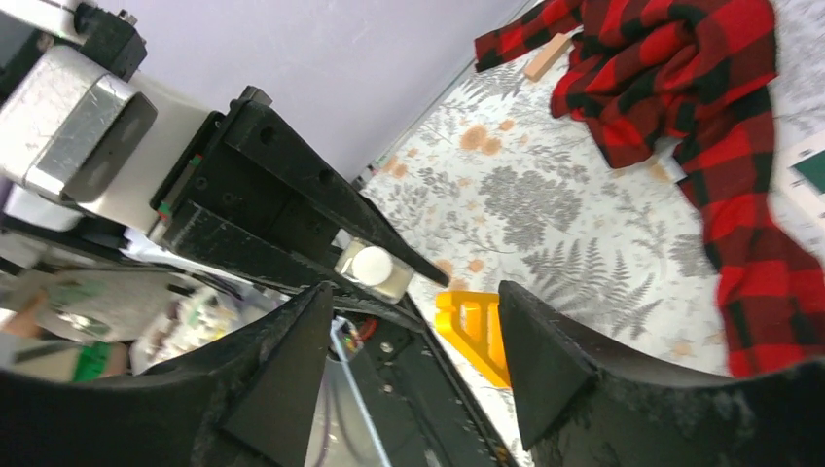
If the wooden block @ (556, 46) slid sideways at a constant speed, which way, left or right, would get it out of the photo sooner?
Right

Rebuilding this photo as paper cutout layers, should the small bottle @ (374, 269) be placed behind the wooden block @ (556, 46)?
No

Would the NumPy slice img[:, :img.shape[1] // 2] include the wooden block @ (556, 46)?
No

Would the lens need a shorter focus distance for the small bottle @ (374, 269) than for the wooden block @ (556, 46)?
Yes

